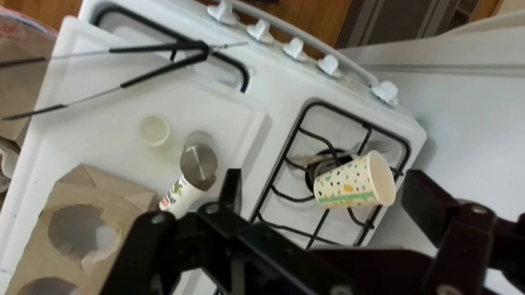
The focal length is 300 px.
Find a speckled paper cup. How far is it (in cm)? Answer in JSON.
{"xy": [348, 182], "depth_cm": 46.1}
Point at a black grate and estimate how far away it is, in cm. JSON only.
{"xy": [283, 161], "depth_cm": 52.6}
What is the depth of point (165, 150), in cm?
44.6
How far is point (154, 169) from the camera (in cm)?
44.8
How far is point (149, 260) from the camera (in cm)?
8.7
